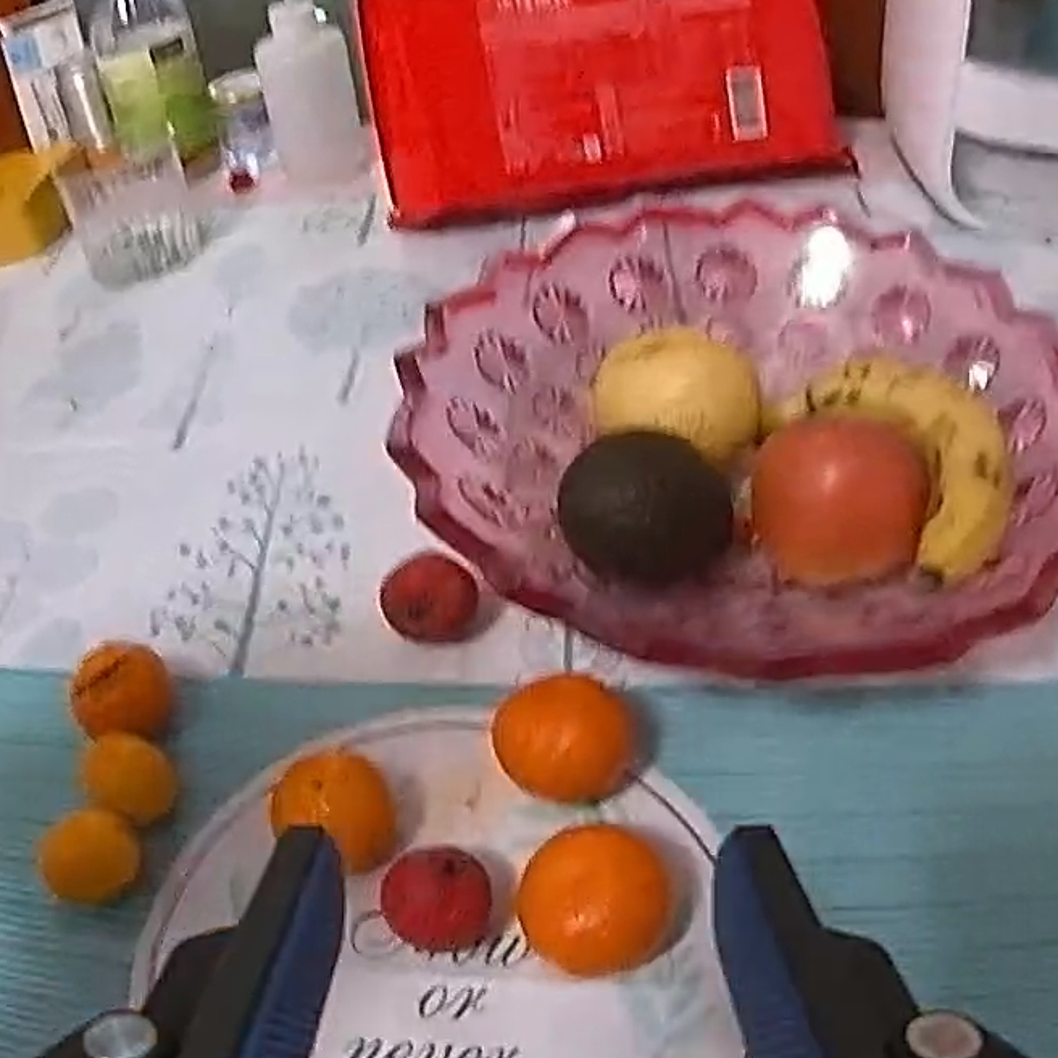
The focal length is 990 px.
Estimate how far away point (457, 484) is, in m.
0.349
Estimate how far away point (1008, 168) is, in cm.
50.3
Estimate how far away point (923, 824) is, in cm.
30.7
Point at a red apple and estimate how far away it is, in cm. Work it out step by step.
Pixel: (841, 483)
Edges: (841, 413), (841, 584)
Size in pixels = 584 - 413 = 171 px
Actual size ≈ 6.3 cm
Depth = focal length · actual size / size in pixels = 990 · 6.3 / 171 = 36.5 cm
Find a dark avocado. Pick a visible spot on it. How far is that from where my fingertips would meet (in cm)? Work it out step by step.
Where the fingertips would meet: pixel (534, 862), depth ≈ 12.9 cm
Dark avocado: pixel (644, 505), depth ≈ 31.9 cm
Ahead = object depth - fingertip depth = 31.9 - 12.9 = 19.0 cm
Right of the fingertips ≈ 3.7 cm
Down from the fingertips ≈ -6.4 cm
Straight-line distance = √(ahead² + right² + down²) = √(19.0² + 3.7² + (-6.4)²) = 20.4 cm
